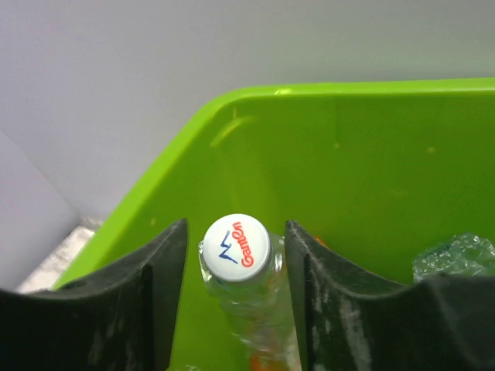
If the camera were level and pointing due north, would the bin seen at (380, 166) be toward the east or west?
east

Turning the photo upside down by flipping it top to bottom, on which side would the bin seen at (380, 166) appear, left or right?
right

